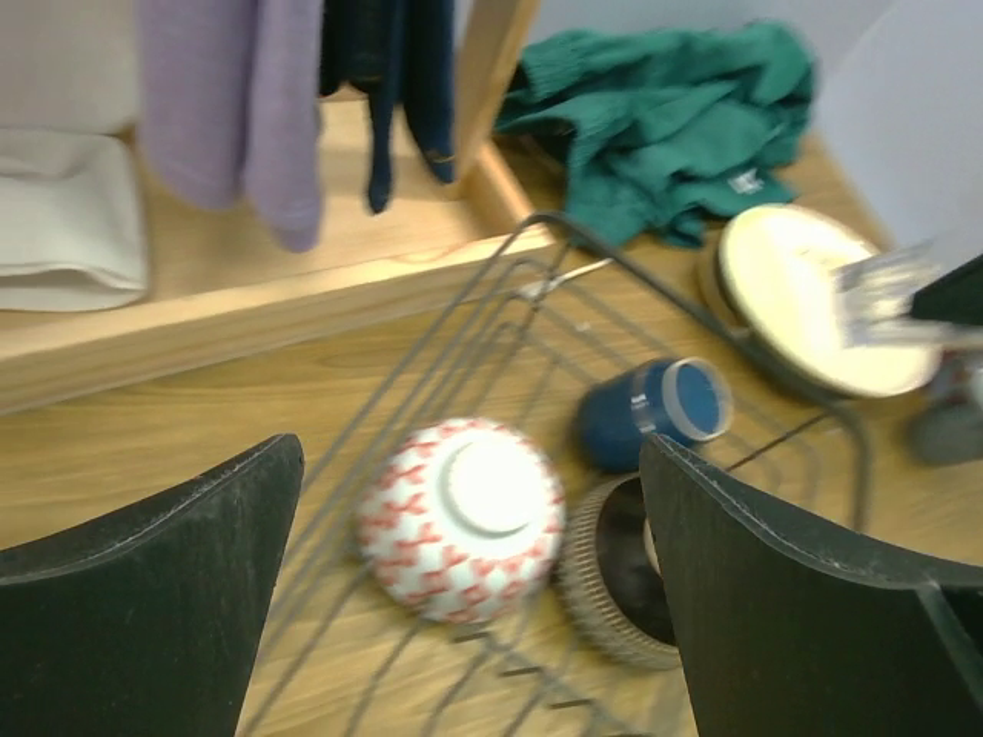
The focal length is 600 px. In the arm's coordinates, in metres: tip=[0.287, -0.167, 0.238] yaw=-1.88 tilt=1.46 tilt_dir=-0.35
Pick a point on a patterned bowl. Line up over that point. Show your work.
Patterned bowl: at (463, 515)
Spot straight below the gripper: (358, 623)
Offset right in the image: about 0.037 m
Offset up in the image: about 0.037 m
Image right, in the arm's axes = (cos(yaw), sin(yaw)) = (cos(-1.88), sin(-1.88)) = (-0.304, -0.953)
Image up, in the arm's axes = (-sin(yaw), cos(yaw)) = (0.953, -0.304)
Move = offset right * image right + offset up * image up = 0.037 * (-0.304, -0.953) + 0.037 * (0.953, -0.304) = (0.024, -0.047) m
Goal = tip + move = (0.287, -0.167) + (0.024, -0.047) = (0.311, -0.214) m
Distance to move = sqrt(0.024^2 + (-0.047)^2) = 0.053 m
Lined up already (within 0.02 m)? 0.053 >= 0.02, so no
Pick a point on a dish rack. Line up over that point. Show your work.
Dish rack: at (513, 352)
Spot straight below the gripper: (358, 623)
Offset right in the image: about 0.092 m
Offset up in the image: about 0.196 m
Image right, in the arm's axes = (cos(yaw), sin(yaw)) = (cos(-1.88), sin(-1.88)) = (-0.304, -0.953)
Image up, in the arm's axes = (-sin(yaw), cos(yaw)) = (0.953, -0.304)
Move = offset right * image right + offset up * image up = 0.092 * (-0.304, -0.953) + 0.196 * (0.953, -0.304) = (0.159, -0.147) m
Goal = tip + move = (0.287, -0.167) + (0.159, -0.147) = (0.446, -0.314) m
Distance to move = sqrt(0.159^2 + (-0.147)^2) = 0.217 m
Lined up already (within 0.02 m)? 0.217 >= 0.02, so no
